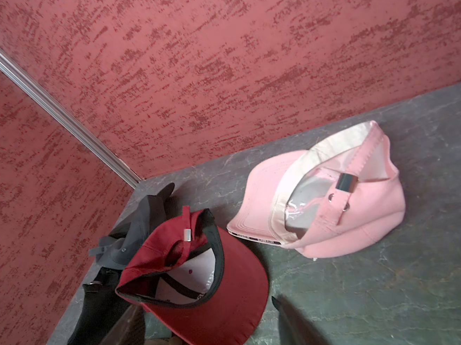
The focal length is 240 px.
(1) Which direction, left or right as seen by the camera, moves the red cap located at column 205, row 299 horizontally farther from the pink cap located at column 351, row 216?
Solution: Left
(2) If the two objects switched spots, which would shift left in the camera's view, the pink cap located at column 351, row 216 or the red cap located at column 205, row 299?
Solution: The pink cap
